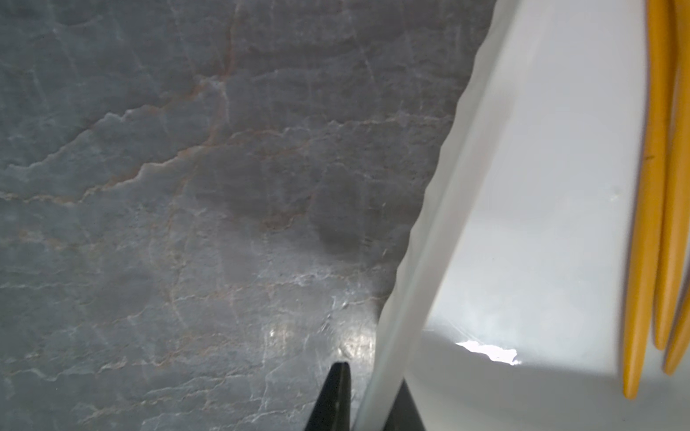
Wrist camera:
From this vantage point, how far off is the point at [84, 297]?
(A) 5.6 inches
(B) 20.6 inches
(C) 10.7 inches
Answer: A
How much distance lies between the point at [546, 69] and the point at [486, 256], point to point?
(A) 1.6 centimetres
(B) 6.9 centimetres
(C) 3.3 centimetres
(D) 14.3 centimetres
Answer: B
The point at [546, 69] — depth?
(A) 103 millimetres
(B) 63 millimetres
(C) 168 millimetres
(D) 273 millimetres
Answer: A
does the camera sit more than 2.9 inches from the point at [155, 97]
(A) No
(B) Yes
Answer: B
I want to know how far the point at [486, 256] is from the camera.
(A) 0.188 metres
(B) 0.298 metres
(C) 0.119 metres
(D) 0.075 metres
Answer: C
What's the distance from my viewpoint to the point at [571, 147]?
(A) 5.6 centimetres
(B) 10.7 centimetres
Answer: B
